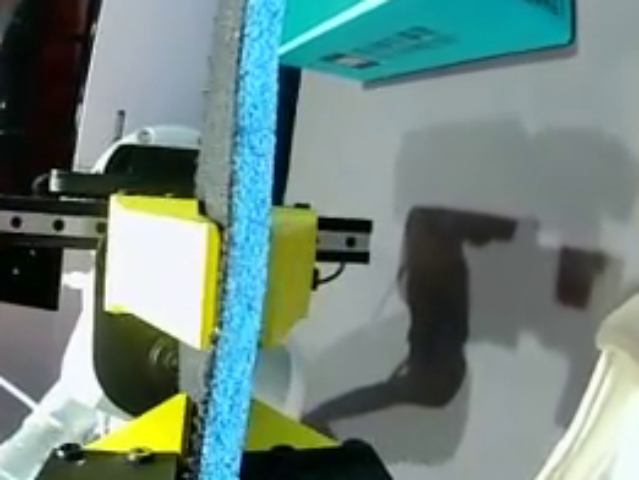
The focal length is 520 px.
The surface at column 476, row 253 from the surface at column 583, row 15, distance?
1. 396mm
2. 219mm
2
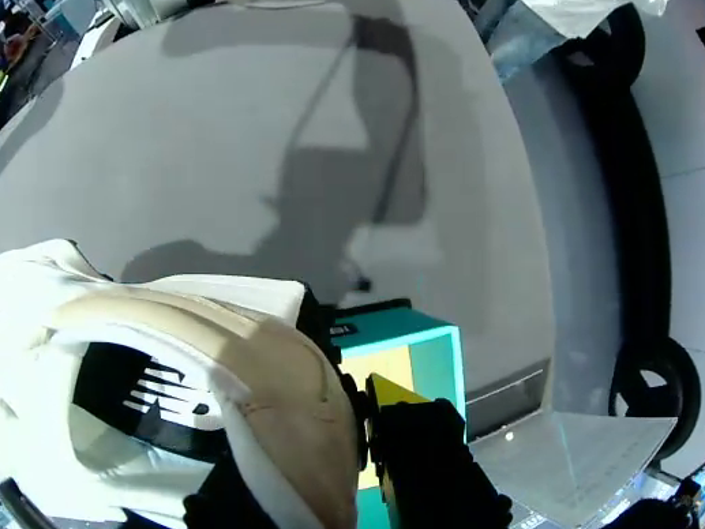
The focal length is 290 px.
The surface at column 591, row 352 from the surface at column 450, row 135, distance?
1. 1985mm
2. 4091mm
1
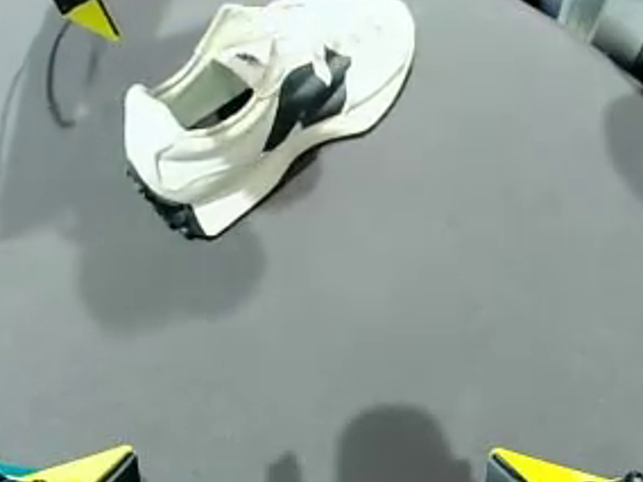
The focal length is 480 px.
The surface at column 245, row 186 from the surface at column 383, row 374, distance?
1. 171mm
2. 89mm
1
